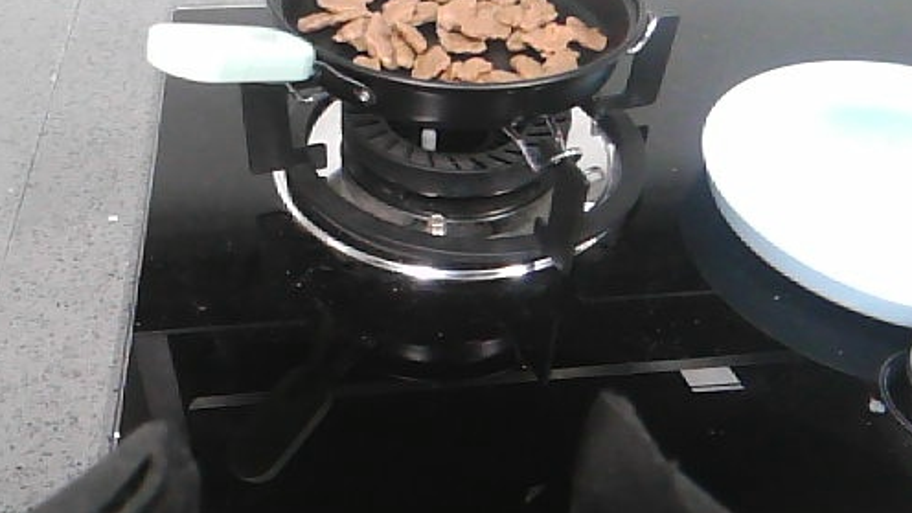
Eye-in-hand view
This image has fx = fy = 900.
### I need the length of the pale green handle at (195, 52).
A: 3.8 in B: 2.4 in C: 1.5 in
B

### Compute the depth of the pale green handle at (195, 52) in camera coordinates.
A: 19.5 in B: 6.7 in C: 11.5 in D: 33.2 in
C

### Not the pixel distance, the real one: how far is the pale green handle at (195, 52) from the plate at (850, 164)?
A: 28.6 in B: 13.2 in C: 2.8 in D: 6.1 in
B

